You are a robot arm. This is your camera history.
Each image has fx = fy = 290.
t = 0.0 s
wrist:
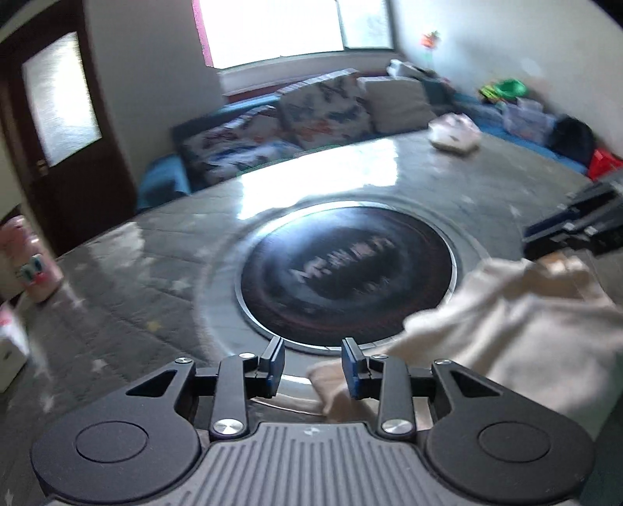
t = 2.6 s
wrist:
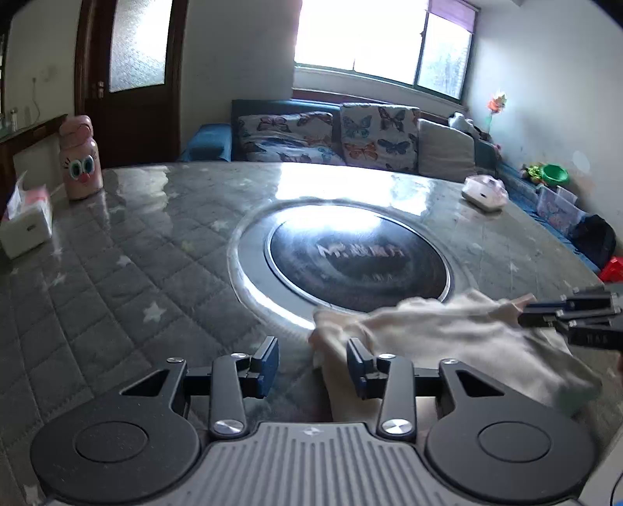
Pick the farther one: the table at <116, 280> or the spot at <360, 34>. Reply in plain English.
Of the table at <116, 280> and the spot at <360, 34>, the more remote from the camera is the spot at <360, 34>.
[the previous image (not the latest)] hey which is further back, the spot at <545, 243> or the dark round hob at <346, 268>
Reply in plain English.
Of the spot at <545, 243> and the dark round hob at <346, 268>, the more distant from the viewpoint is the dark round hob at <346, 268>.
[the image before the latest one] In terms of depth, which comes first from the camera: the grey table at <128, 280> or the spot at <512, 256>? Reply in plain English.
Of the grey table at <128, 280> and the spot at <512, 256>, nearest the camera position is the spot at <512, 256>.
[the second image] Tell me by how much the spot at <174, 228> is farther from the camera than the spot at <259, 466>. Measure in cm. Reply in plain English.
Behind the spot at <259, 466>, at a greater camera distance, sits the spot at <174, 228>, by 29.4cm.
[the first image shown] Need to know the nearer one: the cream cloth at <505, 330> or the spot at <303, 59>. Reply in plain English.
The nearer to the camera, of the cream cloth at <505, 330> and the spot at <303, 59>, is the cream cloth at <505, 330>.
